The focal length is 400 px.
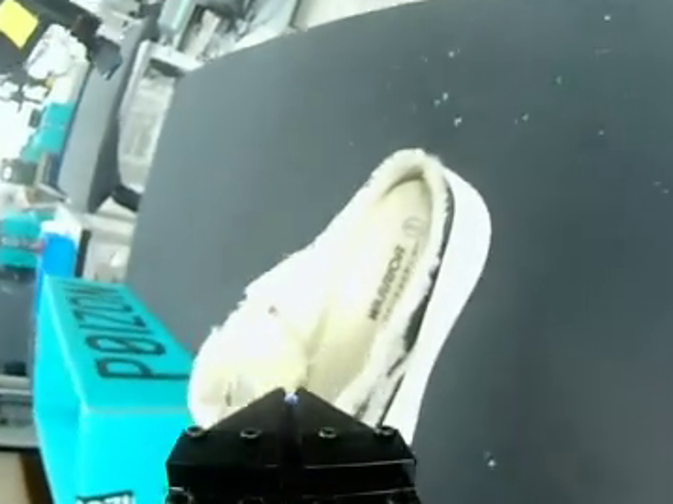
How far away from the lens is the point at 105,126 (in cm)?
105.2

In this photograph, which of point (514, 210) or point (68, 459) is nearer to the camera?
point (514, 210)

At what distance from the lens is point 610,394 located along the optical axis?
0.536 ft

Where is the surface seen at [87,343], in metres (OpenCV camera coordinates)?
(-0.268, 0.101, 0.360)

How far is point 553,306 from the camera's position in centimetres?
19.7

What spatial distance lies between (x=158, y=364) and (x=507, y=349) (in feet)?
1.14

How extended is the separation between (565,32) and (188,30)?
127.21 inches

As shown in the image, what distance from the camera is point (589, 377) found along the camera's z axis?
0.17m

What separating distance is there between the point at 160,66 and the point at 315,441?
142.1cm

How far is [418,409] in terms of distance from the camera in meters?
0.24

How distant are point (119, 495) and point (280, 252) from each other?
0.957 ft

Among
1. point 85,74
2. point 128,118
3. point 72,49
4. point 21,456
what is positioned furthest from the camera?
point 72,49

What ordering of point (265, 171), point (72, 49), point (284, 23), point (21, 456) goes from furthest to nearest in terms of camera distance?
point (72, 49) → point (21, 456) → point (284, 23) → point (265, 171)

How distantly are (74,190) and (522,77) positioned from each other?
154.5cm

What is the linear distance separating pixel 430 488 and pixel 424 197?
0.19 meters

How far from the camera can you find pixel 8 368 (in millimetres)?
2464

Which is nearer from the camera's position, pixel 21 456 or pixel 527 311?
pixel 527 311

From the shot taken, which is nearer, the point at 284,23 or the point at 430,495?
the point at 430,495

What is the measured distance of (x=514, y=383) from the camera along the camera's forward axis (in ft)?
0.67

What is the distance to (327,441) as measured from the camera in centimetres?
8.7

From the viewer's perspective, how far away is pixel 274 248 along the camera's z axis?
0.37 meters

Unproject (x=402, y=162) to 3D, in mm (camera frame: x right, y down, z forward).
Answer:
(39, -52, 225)

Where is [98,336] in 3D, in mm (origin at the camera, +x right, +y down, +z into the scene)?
(-272, 98, 390)
